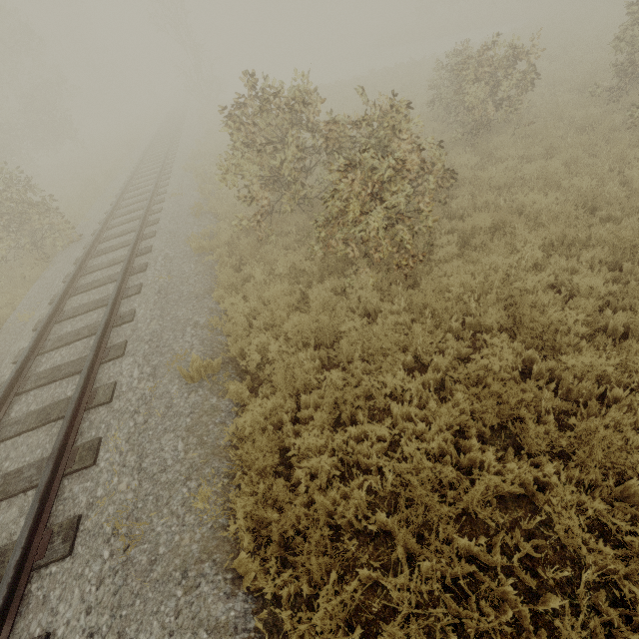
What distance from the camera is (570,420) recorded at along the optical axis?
140 inches

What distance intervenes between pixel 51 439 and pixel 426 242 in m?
7.31

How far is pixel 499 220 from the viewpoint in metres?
6.40

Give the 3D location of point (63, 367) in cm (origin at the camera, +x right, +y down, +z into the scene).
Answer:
(-471, 89, 587)

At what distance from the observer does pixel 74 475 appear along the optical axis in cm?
421

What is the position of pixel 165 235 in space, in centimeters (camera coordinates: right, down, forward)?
(-465, -255, 964)

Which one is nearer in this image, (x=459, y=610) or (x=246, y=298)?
(x=459, y=610)

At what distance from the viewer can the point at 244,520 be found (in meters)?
3.55

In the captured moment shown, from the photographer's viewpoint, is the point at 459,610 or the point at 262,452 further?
the point at 262,452

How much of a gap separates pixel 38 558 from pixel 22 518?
30.1 inches

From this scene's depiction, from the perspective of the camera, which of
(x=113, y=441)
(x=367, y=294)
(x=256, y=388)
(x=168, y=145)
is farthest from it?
(x=168, y=145)

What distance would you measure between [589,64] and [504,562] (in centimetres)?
1878

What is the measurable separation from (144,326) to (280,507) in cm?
446

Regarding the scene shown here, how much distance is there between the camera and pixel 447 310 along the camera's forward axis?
16.6ft

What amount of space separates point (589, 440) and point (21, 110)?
103ft

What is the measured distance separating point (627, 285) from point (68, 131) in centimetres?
3127

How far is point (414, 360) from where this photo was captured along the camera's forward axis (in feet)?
16.8

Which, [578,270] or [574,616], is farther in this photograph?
[578,270]

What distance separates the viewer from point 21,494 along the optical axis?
4176 mm

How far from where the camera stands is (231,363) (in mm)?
5684

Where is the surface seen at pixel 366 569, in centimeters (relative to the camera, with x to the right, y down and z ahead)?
(47, 246, 314)

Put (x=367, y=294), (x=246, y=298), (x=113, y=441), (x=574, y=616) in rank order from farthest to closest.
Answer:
(x=246, y=298), (x=367, y=294), (x=113, y=441), (x=574, y=616)
